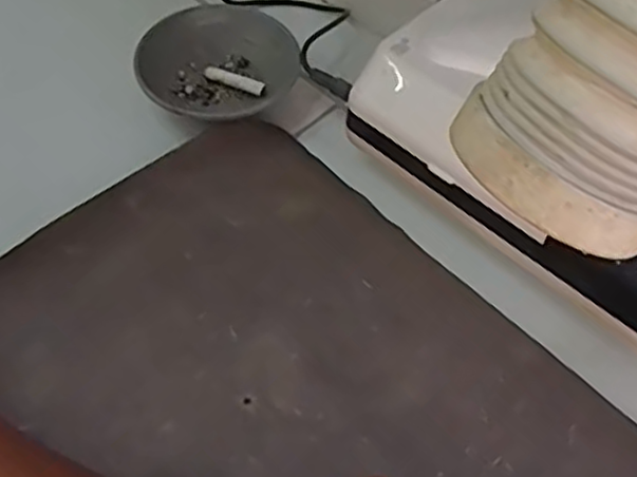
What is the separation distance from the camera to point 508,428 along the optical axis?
318 millimetres

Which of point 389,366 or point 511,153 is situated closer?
point 511,153

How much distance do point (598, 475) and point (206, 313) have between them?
0.179 m

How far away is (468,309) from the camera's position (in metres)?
0.346

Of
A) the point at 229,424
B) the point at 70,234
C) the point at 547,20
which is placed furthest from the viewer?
the point at 70,234

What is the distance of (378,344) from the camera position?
1.114 ft

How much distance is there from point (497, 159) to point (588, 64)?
0.104ft

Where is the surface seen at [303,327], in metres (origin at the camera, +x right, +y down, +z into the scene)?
(-0.007, 0.040, 0.345)

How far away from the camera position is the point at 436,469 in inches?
12.14

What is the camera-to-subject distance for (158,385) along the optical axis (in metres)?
0.326

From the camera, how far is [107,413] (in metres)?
0.319

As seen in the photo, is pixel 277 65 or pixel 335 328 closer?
pixel 335 328

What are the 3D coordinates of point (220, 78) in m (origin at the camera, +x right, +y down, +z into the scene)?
(-0.056, -0.092, 0.422)

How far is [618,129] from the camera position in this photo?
17.5cm

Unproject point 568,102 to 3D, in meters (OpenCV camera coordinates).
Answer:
(0.061, -0.033, 0.179)

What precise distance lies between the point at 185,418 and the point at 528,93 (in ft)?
0.670

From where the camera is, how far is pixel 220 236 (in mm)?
374

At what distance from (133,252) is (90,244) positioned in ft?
0.071

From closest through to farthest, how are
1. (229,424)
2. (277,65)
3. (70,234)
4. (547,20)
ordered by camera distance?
(547,20) < (229,424) < (70,234) < (277,65)

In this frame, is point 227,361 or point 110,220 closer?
point 227,361

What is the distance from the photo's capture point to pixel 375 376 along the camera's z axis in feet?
1.085

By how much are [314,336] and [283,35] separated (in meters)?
0.177

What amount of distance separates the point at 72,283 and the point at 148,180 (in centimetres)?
6.5
